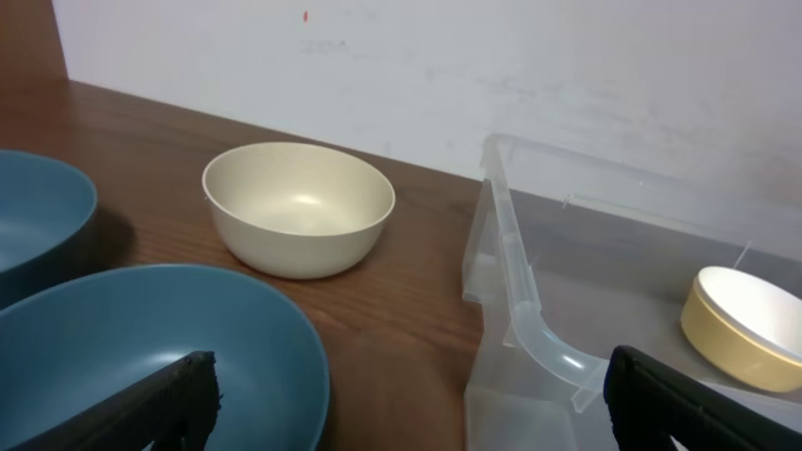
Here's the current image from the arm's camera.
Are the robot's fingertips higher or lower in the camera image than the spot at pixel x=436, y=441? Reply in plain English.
The robot's fingertips are higher in the camera image.
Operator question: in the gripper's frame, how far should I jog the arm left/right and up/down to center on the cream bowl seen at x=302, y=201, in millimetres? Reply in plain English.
It's 109 millimeters left and 96 millimeters down.
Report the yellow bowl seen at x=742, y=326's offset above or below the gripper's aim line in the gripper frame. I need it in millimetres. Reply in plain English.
It's 148 millimeters down in the gripper's frame.
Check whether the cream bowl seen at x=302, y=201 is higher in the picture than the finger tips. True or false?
True.
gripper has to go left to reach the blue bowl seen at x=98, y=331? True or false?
True
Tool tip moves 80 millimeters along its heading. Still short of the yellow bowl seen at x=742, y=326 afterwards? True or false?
True
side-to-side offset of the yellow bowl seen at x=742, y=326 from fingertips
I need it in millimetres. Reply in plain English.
Around 280 millimeters right.
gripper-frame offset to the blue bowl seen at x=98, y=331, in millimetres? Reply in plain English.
You'd move 182 millimeters left, 90 millimeters down and 117 millimeters forward.
